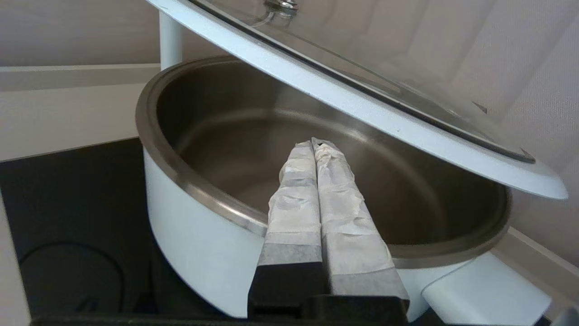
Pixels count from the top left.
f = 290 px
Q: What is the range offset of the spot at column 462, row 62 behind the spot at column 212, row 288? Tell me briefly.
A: It's 6.8 inches deeper.
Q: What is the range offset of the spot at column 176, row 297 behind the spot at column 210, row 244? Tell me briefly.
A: It's 1.5 inches deeper.
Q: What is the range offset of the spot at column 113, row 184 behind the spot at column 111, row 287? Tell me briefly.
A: It's 3.3 inches deeper.
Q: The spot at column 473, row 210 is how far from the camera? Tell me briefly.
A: Roughly 9.6 inches from the viewpoint.
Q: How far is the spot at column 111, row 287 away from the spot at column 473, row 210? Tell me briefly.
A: Roughly 11.5 inches in a straight line.
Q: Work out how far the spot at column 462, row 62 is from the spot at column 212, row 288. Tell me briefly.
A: About 15.4 inches.
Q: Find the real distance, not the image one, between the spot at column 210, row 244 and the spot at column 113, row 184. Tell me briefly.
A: 7.0 inches
